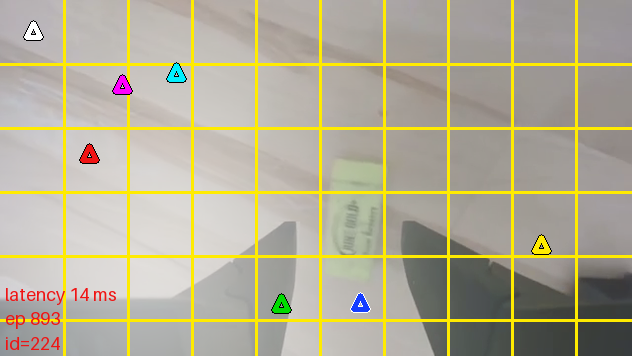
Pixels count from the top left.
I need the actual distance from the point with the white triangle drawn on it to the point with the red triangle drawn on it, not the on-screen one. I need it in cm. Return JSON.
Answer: {"value_cm": 5.6}
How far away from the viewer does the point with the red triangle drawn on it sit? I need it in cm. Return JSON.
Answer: {"value_cm": 15.1}
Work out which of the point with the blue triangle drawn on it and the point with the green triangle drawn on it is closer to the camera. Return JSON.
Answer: {"value": "point with the green triangle drawn on it"}
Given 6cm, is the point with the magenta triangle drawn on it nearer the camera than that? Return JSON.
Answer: {"value": false}
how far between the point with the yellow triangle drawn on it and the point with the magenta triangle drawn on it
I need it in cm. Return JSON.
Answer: {"value_cm": 17.8}
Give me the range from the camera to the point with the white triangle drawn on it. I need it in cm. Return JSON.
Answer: {"value_cm": 13.7}
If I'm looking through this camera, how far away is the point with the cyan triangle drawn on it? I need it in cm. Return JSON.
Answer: {"value_cm": 12.7}
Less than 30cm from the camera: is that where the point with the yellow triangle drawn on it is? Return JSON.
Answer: {"value": true}
